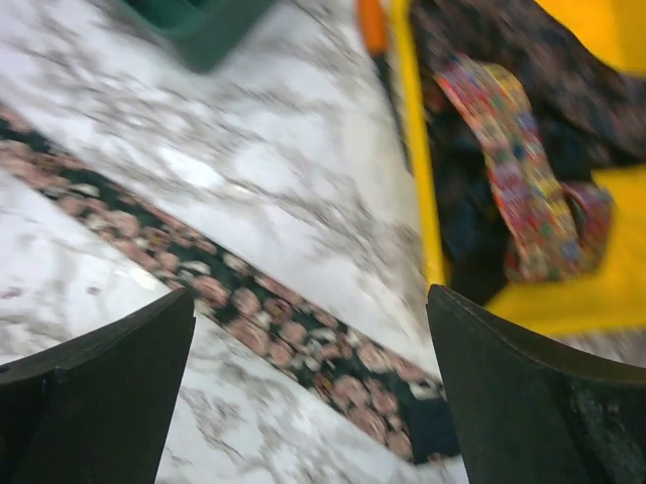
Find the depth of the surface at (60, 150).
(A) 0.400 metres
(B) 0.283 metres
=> A
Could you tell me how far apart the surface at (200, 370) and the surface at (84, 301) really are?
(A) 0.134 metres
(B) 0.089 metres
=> A
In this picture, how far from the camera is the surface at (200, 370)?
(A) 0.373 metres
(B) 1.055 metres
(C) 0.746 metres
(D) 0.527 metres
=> A
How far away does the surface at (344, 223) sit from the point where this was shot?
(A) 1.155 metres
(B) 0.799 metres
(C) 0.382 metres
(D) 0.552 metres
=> C
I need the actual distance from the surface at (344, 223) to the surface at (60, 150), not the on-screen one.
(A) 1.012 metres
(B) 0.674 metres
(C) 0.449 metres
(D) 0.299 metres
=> D
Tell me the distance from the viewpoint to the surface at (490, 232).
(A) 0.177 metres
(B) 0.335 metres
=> B
